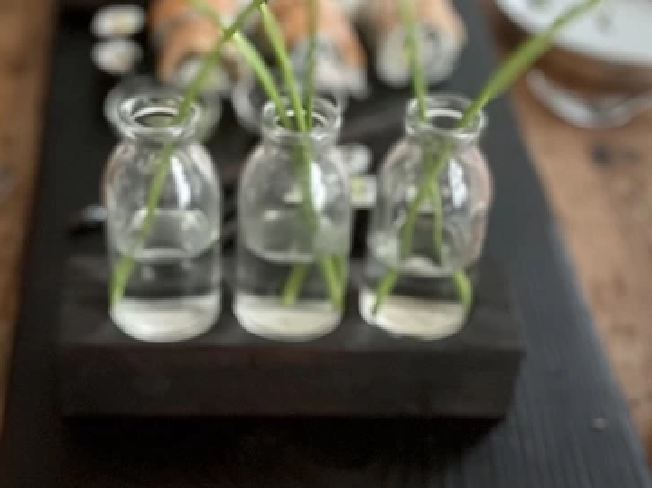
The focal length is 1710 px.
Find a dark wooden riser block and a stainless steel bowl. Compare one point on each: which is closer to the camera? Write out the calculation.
Dark wooden riser block: at (286, 364), depth: about 72.2 cm
Stainless steel bowl: at (642, 13), depth: about 106.9 cm
Compare the depths: 72.2 < 106.9
Answer: dark wooden riser block
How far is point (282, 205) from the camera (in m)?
0.71
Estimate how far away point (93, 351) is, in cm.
72.1
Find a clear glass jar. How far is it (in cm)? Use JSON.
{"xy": [163, 219], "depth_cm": 71.2}
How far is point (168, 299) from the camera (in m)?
0.73
